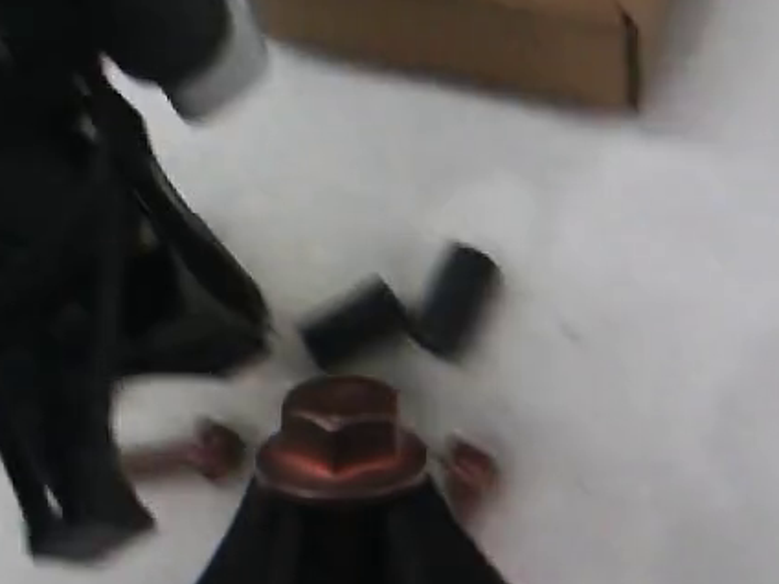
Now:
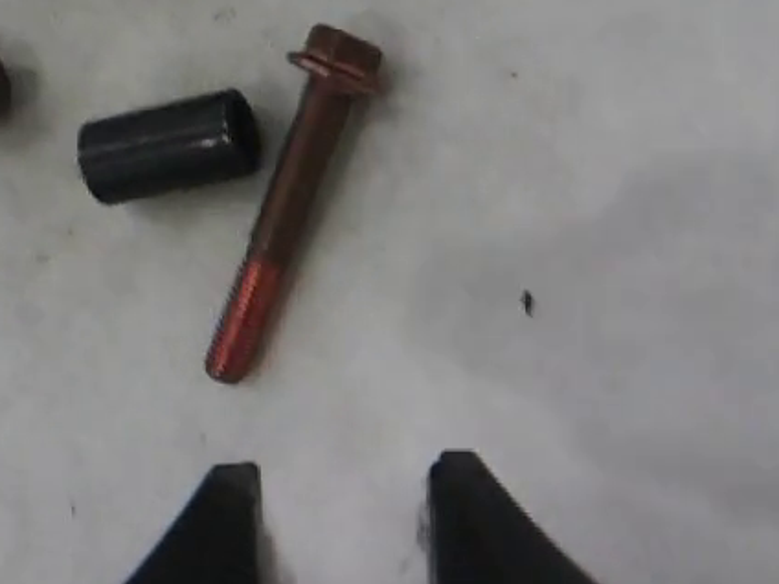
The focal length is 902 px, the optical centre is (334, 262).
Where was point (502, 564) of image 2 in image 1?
on the gripper
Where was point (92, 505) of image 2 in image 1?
out of view
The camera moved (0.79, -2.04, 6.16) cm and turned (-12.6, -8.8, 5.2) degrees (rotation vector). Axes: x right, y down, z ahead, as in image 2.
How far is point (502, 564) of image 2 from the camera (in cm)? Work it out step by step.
Match in image 1: it moves with the camera, so can't triangulate
Estimated depth ≈ 8.9 cm
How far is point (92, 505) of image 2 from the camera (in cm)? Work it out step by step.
Match in image 1: out of view, so can't triangulate
Estimated depth ≈ 19.9 cm
